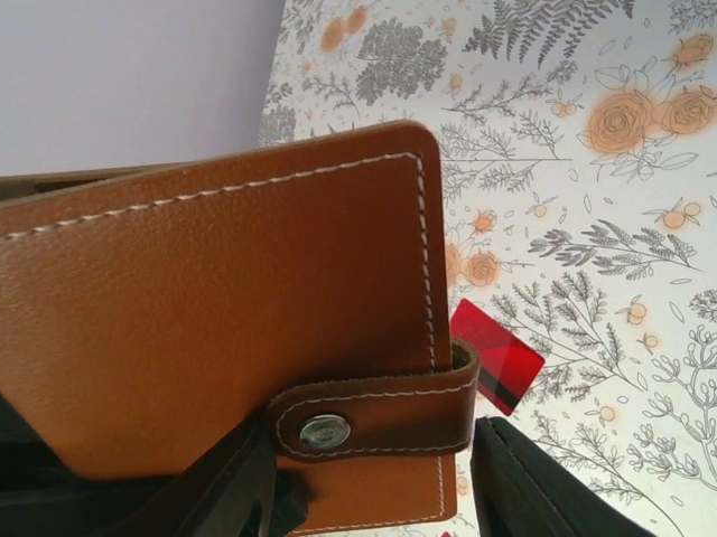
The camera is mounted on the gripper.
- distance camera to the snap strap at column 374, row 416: 8.6 cm
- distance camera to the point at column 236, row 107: 68.4 cm
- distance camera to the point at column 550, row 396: 33.5 cm
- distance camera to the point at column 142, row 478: 9.5 cm
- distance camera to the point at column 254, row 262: 7.1 cm
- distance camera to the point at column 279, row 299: 7.5 cm
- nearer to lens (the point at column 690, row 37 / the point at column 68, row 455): the point at column 68, row 455
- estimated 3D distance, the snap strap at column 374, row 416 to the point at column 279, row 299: 2.9 cm
